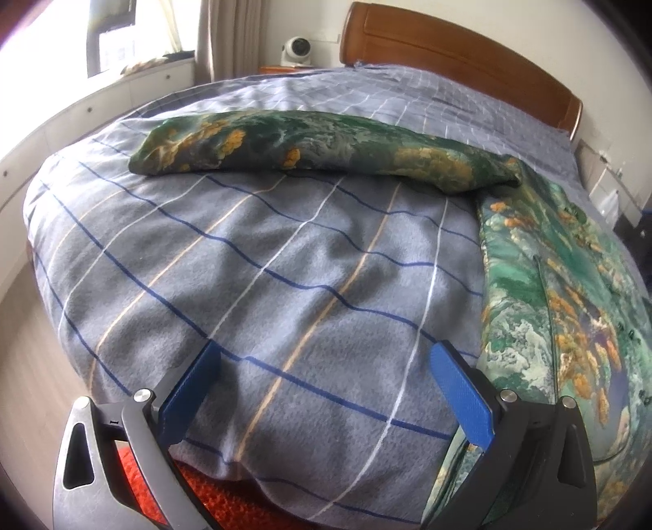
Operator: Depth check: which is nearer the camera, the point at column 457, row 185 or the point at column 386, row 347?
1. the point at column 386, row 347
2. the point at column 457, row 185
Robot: 1.
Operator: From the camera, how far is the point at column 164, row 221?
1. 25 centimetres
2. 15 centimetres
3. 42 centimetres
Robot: 2.
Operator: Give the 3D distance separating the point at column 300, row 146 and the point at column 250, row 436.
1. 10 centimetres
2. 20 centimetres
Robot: 2.
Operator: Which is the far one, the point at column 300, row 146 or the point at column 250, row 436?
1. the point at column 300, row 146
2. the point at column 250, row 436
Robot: 1.
